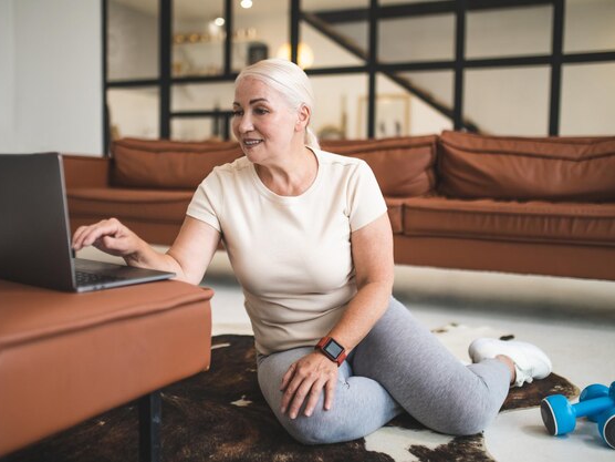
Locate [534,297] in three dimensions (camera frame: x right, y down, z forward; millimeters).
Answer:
(1181, 345, 3227)

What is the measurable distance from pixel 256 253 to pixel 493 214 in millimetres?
1590

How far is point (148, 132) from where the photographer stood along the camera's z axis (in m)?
6.38

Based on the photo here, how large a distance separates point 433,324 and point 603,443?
1197mm

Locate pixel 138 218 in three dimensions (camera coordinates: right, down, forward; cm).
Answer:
(-93, -7, 340)

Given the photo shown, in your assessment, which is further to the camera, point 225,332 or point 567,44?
point 567,44

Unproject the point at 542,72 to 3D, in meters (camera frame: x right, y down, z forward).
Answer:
(1.87, -1.26, 4.95)

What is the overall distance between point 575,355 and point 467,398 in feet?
3.19

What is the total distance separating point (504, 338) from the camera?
2.32m

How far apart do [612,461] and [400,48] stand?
466cm

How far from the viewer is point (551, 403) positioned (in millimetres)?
1400

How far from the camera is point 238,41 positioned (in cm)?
606

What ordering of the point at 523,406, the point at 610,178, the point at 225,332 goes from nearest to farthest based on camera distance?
the point at 523,406
the point at 225,332
the point at 610,178

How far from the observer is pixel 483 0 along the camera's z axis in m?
5.16

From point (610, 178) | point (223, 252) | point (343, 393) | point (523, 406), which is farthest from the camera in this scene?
point (223, 252)

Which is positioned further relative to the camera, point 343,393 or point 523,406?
point 523,406

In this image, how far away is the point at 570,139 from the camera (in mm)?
3163

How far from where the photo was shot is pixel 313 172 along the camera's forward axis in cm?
145

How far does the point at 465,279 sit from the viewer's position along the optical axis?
3809mm

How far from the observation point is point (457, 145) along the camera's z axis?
10.8 ft

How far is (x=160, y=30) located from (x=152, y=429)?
5826 millimetres

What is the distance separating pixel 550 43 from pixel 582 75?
14.3 inches

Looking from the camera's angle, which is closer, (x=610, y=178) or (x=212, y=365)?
(x=212, y=365)
